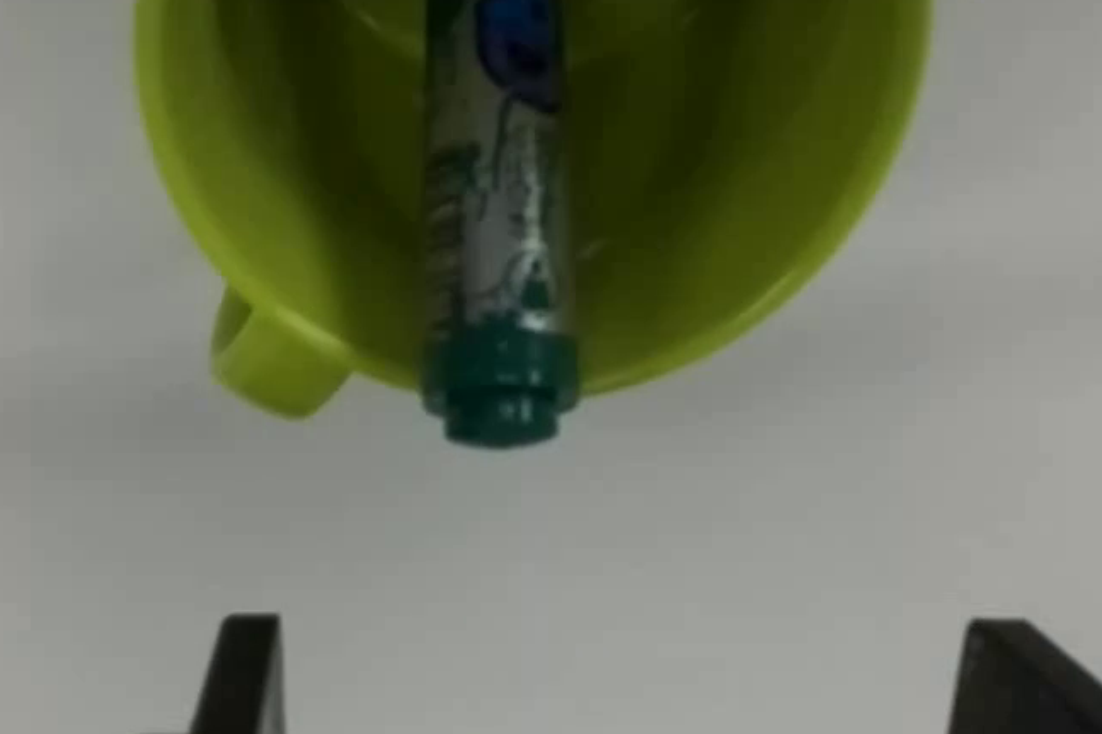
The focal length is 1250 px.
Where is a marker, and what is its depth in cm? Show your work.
Pixel: (496, 203)
Edge pixels: (426, 172), (564, 172)
Size in pixels = 564 − 426 = 138 px
True size ≈ 1.8 cm
Distance = focal length × true size ÷ size in pixels = 1250 × 1.8 ÷ 138 = 16.3 cm
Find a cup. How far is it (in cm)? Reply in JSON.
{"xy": [745, 152], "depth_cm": 17.3}
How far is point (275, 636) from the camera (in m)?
0.150
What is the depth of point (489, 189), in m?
0.161
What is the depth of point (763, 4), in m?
0.180
